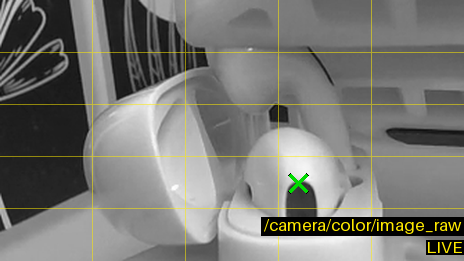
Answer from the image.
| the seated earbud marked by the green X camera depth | 2.6 inches |
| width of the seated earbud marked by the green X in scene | 0.5 inches |
